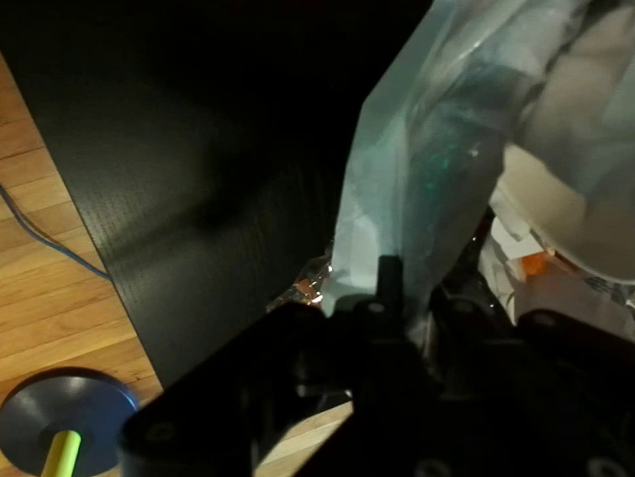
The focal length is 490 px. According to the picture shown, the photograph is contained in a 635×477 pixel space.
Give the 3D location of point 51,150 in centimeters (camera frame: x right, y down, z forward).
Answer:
(-21.3, -7.0, 38.4)

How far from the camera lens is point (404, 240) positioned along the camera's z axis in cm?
14.7

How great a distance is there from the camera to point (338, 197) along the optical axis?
0.460 metres

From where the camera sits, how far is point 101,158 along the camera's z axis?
0.396 meters

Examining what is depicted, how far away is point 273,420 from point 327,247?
354 mm

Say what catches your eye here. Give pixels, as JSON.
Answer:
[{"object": "liner", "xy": [376, 191]}]

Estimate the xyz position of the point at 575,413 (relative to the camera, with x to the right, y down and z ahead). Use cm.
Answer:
(4.4, 3.0, 8.5)

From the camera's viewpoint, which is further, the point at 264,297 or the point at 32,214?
the point at 32,214

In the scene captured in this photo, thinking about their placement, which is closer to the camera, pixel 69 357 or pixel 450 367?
pixel 450 367

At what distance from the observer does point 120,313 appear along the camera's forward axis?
119.6 cm

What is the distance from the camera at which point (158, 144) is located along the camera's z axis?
1.322 feet

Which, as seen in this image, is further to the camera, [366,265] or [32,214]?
[32,214]

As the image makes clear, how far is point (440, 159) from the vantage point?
5.59 inches

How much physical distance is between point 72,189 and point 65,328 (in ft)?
2.977

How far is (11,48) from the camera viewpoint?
1.161ft

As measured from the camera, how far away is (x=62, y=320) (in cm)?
115.5

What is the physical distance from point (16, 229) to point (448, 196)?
115.3 centimetres

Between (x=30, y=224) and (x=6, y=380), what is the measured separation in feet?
1.346
